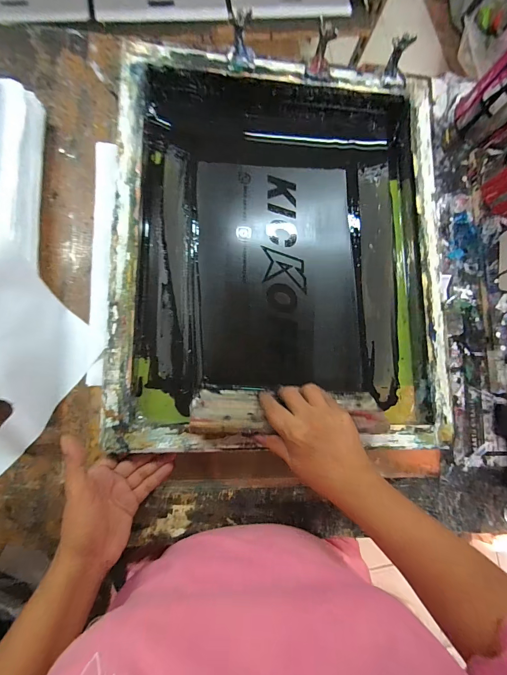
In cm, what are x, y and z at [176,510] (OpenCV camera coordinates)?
(-10.2, 23.1, 41.1)

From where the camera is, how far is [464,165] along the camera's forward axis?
56.5cm

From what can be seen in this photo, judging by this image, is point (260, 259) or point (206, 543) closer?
point (206, 543)

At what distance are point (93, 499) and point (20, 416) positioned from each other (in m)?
0.136

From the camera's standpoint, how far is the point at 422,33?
178.1cm

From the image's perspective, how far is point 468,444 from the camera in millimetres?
470

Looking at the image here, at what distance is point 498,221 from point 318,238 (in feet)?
0.975

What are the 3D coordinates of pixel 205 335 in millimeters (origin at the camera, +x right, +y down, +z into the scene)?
(-69, 0, 456)

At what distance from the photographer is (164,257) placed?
466 mm

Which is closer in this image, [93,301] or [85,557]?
[85,557]

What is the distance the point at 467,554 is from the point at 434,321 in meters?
0.285

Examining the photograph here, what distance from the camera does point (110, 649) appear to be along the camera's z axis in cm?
21.1

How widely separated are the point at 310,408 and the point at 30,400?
12.87 inches

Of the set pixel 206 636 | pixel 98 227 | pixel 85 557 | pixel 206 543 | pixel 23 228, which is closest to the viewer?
pixel 206 636

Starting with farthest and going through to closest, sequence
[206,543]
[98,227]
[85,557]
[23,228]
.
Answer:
1. [98,227]
2. [23,228]
3. [206,543]
4. [85,557]

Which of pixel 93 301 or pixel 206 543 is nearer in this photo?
pixel 206 543

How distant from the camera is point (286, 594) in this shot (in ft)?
0.836

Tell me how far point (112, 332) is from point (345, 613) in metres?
0.366

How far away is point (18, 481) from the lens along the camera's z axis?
0.397m

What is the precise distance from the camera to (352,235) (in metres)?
0.511

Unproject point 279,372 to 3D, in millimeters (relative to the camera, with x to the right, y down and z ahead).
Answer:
(37, 53, 469)

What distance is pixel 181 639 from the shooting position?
0.212 metres

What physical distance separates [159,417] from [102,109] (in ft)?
1.561
